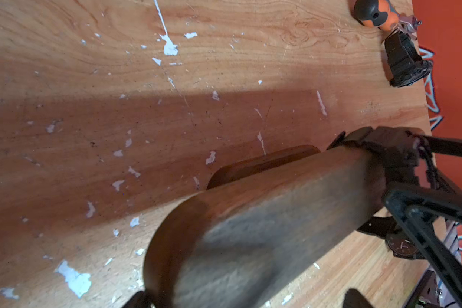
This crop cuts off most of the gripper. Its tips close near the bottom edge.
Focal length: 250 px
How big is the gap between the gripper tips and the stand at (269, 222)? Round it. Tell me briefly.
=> 1 inch in a straight line.
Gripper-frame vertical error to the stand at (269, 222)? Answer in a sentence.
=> Shift 0.024 m up.
